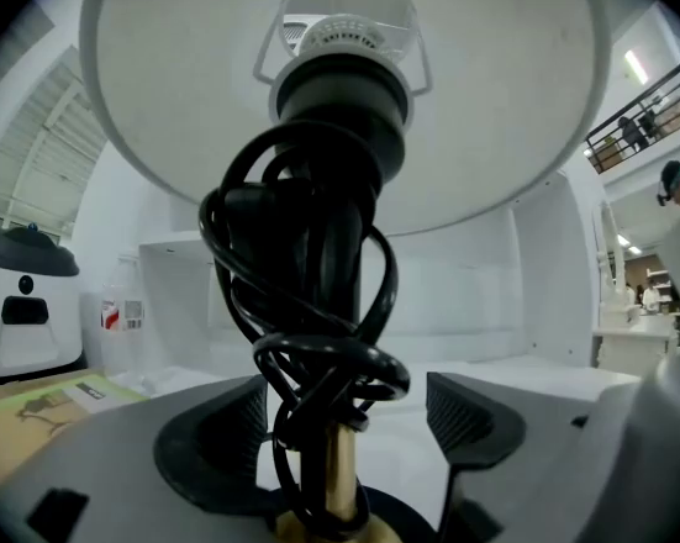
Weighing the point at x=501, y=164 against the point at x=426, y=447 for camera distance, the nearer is the point at x=426, y=447.
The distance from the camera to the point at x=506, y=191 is 44.0 cm.
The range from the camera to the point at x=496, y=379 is 28.0 cm.
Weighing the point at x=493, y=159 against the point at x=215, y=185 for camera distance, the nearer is the point at x=493, y=159.
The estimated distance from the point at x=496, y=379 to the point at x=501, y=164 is 51.2 cm.
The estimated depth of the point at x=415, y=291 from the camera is 46.7 cm.
